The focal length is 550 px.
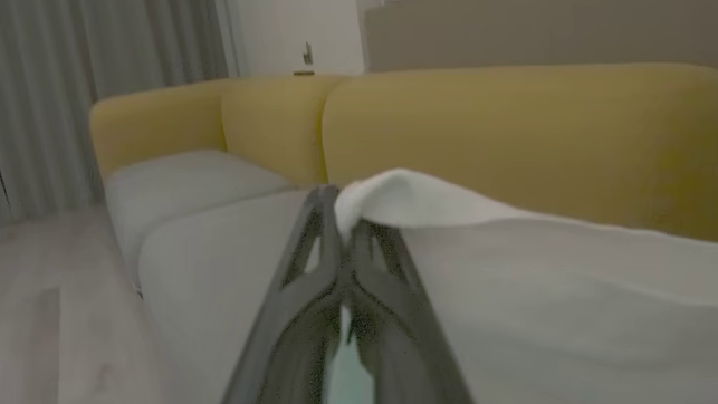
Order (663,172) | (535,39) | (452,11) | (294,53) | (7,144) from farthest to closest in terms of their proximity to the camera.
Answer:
(7,144) > (294,53) > (452,11) > (535,39) > (663,172)

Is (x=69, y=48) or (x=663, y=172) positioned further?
(x=69, y=48)

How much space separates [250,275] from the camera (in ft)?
3.505

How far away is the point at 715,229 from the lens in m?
0.816

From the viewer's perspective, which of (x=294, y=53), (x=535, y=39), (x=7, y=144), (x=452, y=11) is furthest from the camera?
(x=7, y=144)

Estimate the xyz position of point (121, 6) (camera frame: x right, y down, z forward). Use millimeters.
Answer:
(-1482, -1222, 3261)

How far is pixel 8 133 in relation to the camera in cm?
309.9

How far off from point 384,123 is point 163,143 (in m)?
1.690

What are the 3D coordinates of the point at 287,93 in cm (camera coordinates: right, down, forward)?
(-25.8, -39.4, 193.7)

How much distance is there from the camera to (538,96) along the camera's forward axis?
949mm

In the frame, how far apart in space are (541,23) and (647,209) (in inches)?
25.03

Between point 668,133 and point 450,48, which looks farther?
point 450,48

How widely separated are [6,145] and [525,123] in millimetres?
3206

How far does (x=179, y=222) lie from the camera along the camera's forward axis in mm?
1515

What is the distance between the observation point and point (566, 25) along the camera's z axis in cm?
119.0

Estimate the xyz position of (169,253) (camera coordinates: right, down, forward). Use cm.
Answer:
(-45.4, 12.3, 130.2)

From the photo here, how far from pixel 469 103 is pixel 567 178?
0.964 ft

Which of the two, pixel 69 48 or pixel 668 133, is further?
pixel 69 48

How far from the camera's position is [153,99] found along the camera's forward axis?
2.675 meters

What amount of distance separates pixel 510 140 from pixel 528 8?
47.7 centimetres

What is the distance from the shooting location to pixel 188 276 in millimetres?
1152

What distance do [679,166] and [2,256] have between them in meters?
2.863

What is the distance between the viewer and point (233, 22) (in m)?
3.225
